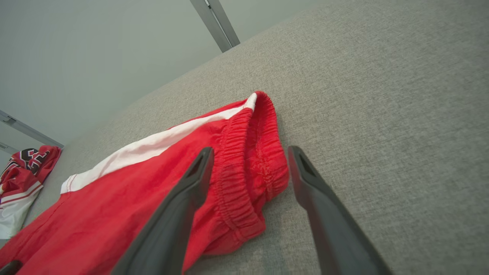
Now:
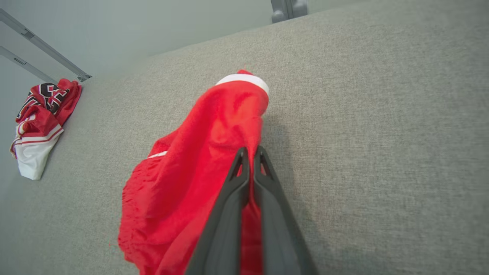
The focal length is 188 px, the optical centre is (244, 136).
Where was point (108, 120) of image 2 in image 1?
[84, 161]
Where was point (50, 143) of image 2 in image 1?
[29, 199]
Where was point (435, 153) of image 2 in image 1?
[331, 83]
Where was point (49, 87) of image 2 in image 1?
[29, 152]
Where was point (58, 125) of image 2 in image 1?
[37, 182]
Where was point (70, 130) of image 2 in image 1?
[49, 184]
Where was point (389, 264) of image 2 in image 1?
[316, 164]
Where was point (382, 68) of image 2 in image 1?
[288, 51]
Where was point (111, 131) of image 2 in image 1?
[87, 167]
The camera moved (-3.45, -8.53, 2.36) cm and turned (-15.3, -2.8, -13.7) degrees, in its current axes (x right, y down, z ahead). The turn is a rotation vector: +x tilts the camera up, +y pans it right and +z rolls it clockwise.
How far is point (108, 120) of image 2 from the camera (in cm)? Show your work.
In image 1: (84, 161)
Lens distortion: small
Corrected for the turn = (84, 161) rotated by (15.3, 2.8, 13.7) degrees = (100, 74)
Disparity in y = 74 - 120 = -46 px
Pixels from centre = 74 - 136 = -62 px
Depth = (focal length · move down - pixels from centre · move ahead) / disparity = (188 · (-8.53) - (-62) · 2.36) / (-46) = (-1603.64 - (-146.32)) / (-46) = -1457.32 / (-46) = 31.7 cm
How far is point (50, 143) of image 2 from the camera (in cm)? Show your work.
In image 1: (29, 199)
Lens distortion: too large to triangulate
Estimated depth ≈ 34.1 cm
